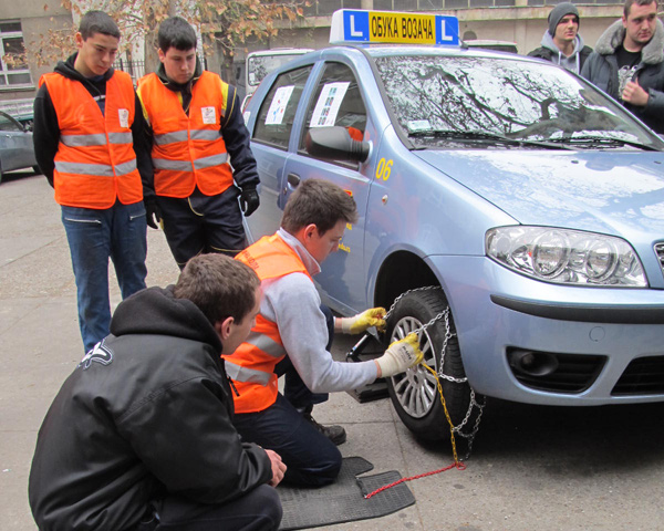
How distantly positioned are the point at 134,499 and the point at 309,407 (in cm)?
135

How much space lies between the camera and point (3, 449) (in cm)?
307

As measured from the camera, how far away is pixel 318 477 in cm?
270

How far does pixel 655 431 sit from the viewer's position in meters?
3.00

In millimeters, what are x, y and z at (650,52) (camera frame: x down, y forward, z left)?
(-1414, 4531, -2112)

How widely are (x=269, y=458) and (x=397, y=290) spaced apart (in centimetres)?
134

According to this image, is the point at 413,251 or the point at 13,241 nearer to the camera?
the point at 413,251

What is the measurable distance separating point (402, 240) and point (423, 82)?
3.29 feet

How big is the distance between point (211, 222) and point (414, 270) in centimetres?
140

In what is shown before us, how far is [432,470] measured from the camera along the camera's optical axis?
110 inches

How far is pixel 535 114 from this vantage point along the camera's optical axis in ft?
11.2

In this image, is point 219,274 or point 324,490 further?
point 324,490

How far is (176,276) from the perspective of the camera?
238 inches

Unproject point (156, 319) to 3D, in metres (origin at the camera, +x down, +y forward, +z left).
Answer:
(0.14, 1.76, 0.45)

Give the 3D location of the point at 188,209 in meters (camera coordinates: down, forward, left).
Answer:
(-0.32, 3.96, 0.83)

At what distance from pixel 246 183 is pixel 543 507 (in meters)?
2.41

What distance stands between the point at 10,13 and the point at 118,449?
2706 centimetres

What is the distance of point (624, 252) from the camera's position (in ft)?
7.77

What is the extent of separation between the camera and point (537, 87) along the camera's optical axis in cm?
360

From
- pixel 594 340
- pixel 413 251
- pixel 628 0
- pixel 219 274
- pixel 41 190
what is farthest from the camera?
pixel 41 190

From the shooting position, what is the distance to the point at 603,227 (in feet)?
7.89

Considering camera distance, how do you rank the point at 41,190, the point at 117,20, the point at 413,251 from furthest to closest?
the point at 117,20 → the point at 41,190 → the point at 413,251

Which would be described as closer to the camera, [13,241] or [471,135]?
[471,135]
